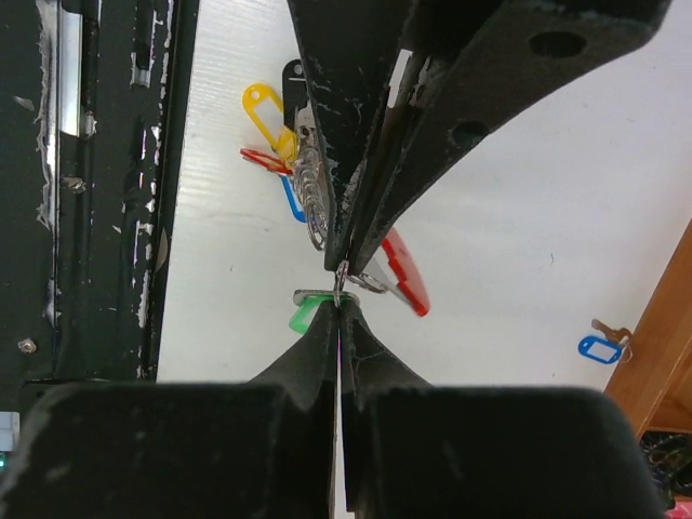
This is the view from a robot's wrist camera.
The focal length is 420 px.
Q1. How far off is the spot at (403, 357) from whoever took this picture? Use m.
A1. Estimated at 0.371 m.

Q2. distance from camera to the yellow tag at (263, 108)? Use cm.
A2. It's 27.9 cm away.

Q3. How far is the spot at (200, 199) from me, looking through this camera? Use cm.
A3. The depth is 29.3 cm.

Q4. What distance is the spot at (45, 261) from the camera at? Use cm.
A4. Approximately 28.5 cm.

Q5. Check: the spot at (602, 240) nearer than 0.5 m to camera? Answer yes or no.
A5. Yes.

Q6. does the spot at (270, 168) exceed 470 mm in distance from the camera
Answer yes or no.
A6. No.

